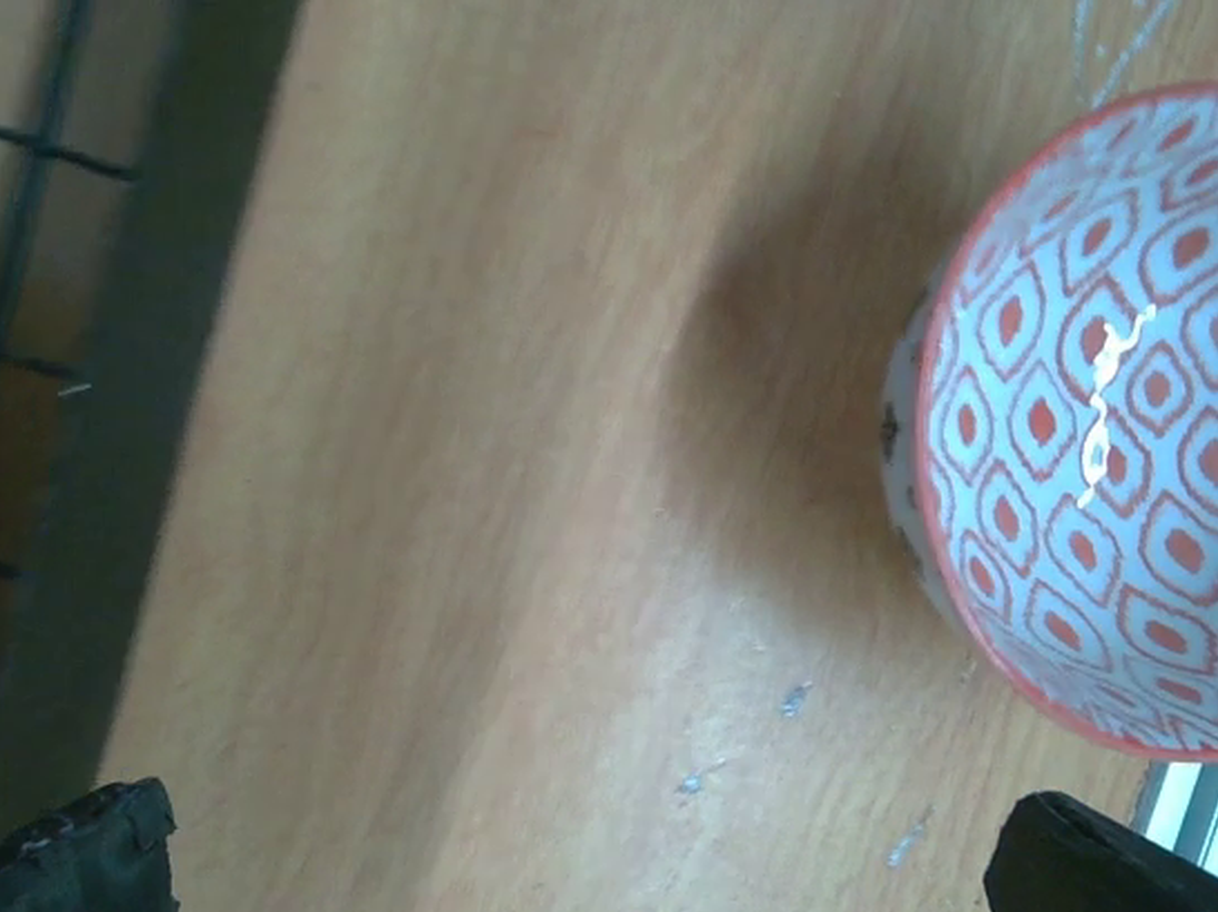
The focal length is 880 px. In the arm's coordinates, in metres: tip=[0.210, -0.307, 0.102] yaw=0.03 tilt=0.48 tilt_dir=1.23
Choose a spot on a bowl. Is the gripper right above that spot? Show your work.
Bowl: at (1091, 395)
Going straight down, the gripper lands at: (506, 683)
Gap right in the picture ≈ 0.133 m
Gap up in the picture ≈ 0.064 m
Picture right, in the arm's axes = (cos(yaw), sin(yaw)) = (cos(0.03), sin(0.03)) = (1.000, 0.030)
Picture up, in the arm's axes = (-sin(yaw), cos(yaw)) = (-0.030, 1.000)
Move = gap right * picture right + gap up * picture up = 0.133 * (1.000, 0.030) + 0.064 * (-0.030, 1.000) = (0.131, 0.068) m
Target = tip + move = (0.210, -0.307) + (0.131, 0.068) = (0.341, -0.239) m
Distance to move = sqrt(0.131^2 + 0.068^2) = 0.148 m
Lined up (within 0.02 m)? 0.148 >= 0.02, so no
